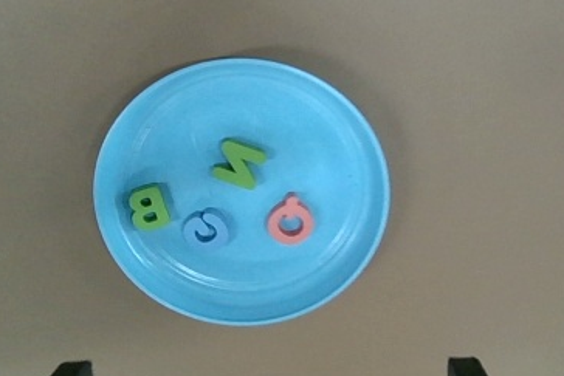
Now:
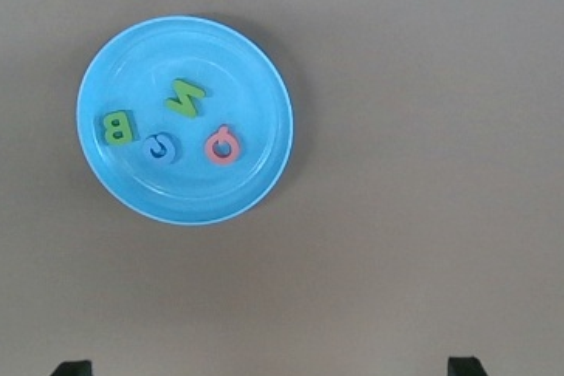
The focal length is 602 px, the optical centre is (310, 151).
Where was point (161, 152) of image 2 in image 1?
[210, 234]
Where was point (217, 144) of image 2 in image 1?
[284, 219]
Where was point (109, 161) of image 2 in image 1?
[137, 249]
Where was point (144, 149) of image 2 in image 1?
[186, 231]
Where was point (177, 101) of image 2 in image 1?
[228, 168]
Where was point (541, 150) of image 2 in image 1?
out of view
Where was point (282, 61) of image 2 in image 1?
[368, 105]
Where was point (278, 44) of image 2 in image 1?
[362, 83]
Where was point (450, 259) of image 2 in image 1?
out of view
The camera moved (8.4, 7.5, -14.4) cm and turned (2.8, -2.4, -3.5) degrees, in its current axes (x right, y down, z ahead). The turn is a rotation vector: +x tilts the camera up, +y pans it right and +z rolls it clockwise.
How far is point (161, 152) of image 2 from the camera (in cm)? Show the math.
Same point in image 1: (210, 234)
Lens distortion: small
With the camera's turn undone = (210, 234) rotated by (-2.8, 2.4, 3.5) degrees = (229, 258)
Disparity in y = 258 - 152 = 106 px
Pixels from centre = 258 - 151 = 107 px
Depth = (focal length * move down - pixels from centre * move ahead) / disparity = (602 * 7.5 - 107 * (-14.4)) / 106 = (4515 - (-1540.8)) / 106 = 6055.8 / 106 = 57.1 cm
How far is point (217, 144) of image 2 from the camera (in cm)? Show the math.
Same point in image 1: (284, 219)
Lens distortion: small
With the camera's turn undone = (284, 219) rotated by (-2.8, 2.4, 3.5) degrees = (304, 248)
Disparity in y = 248 - 144 = 104 px
Pixels from centre = 248 - 151 = 97 px
Depth = (focal length * move down - pixels from centre * move ahead) / disparity = (602 * 7.5 - 97 * (-14.4)) / 104 = (4515 - (-1396.8)) / 104 = 5911.8 / 104 = 56.8 cm
